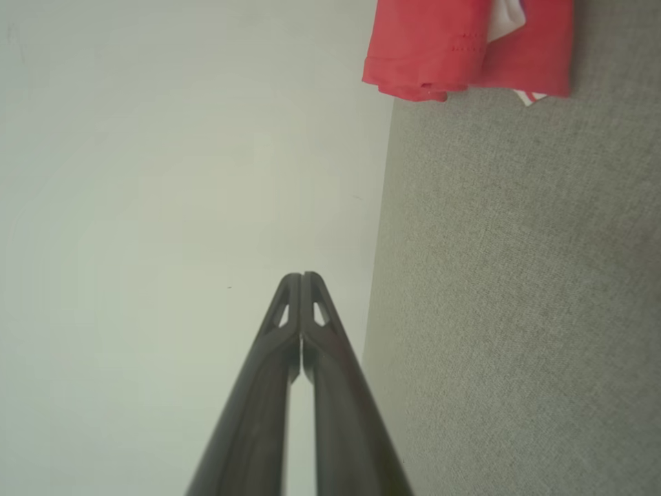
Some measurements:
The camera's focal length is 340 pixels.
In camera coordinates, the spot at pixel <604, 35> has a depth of 14.8 centimetres.
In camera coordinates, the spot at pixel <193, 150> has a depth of 47.2 centimetres.
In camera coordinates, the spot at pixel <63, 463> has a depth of 57.2 centimetres.
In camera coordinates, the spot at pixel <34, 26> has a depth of 39.3 centimetres.
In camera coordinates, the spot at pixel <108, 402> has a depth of 54.9 centimetres.
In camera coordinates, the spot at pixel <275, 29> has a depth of 45.3 centimetres.
